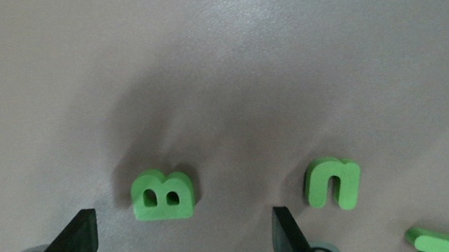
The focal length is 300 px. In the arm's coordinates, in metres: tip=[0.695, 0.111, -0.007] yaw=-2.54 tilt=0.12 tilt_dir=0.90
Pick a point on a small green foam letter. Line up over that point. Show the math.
Small green foam letter: at (161, 197)
Where the gripper would land: (185, 212)
Offset right in the picture ≈ -0.010 m
Offset up in the picture ≈ 0.013 m
Picture right, in the arm's axes = (cos(yaw), sin(yaw)) = (cos(-2.54), sin(-2.54)) = (-0.824, -0.566)
Picture up, in the arm's axes = (-sin(yaw), cos(yaw)) = (0.566, -0.824)
Move = offset right · picture right + offset up · picture up = -0.010 · (-0.824, -0.566) + 0.013 · (0.566, -0.824) = (0.016, -0.005) m
Goal = tip + move = (0.695, 0.111) + (0.016, -0.005) = (0.711, 0.106) m
Distance to move = √(0.016² + (-0.005)²) = 0.017 m
Lined up to begin with (within 0.02 m)? 0.017 < 0.02, so yes
